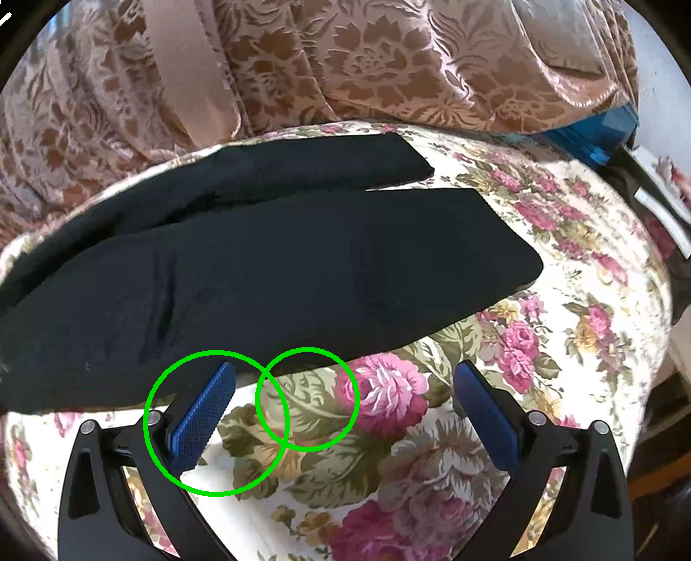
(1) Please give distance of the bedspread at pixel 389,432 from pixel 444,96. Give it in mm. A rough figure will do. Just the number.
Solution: 466
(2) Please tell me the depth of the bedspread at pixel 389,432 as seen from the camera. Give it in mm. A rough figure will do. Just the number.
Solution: 127
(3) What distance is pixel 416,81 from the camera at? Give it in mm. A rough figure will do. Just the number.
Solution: 323
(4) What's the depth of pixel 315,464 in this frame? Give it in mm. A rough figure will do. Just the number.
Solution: 114
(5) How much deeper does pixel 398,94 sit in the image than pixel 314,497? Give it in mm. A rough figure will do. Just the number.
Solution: 261
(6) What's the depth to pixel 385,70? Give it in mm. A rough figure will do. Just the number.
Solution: 322
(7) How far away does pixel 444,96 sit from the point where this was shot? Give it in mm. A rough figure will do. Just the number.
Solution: 335
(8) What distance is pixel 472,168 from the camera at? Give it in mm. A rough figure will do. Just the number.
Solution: 325
